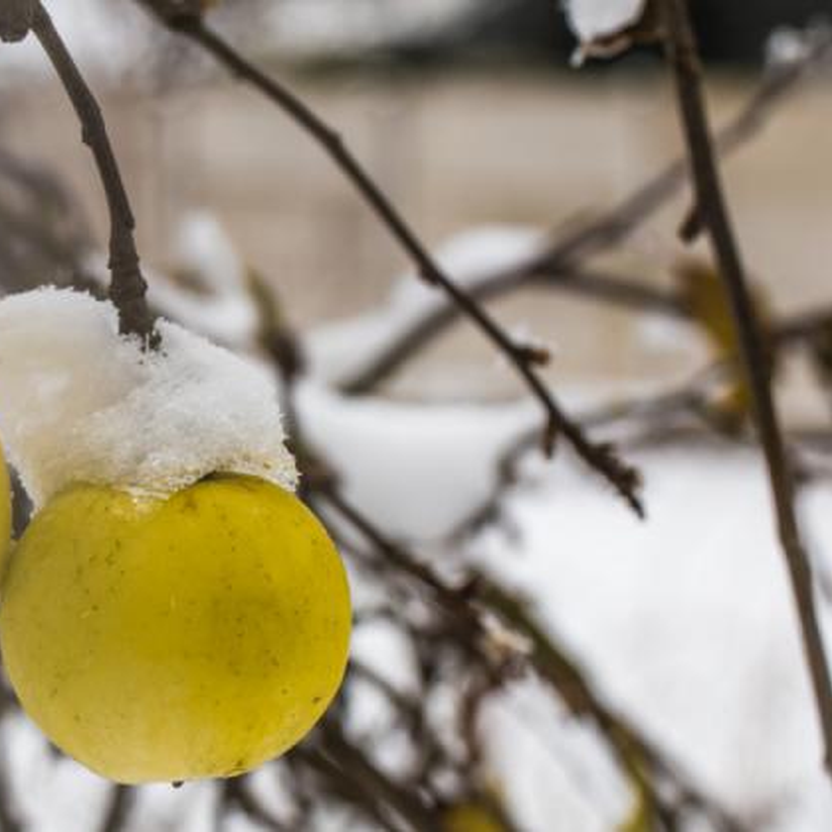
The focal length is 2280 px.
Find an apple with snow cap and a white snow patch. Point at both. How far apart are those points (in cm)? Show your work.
Apple with snow cap: pixel (155, 547), depth ≈ 41.0 cm
White snow patch: pixel (121, 401), depth ≈ 44.0 cm
Gap across the image ≈ 2.7 cm
Depth gap = 44.0 - 41.0 = 3.0 cm
Distance = √(gap across the image² + depth gap²) = √(2.7² + 3.0²) = 4.0 cm
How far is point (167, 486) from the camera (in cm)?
42.4
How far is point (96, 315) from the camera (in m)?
0.45
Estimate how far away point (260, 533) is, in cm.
41.8
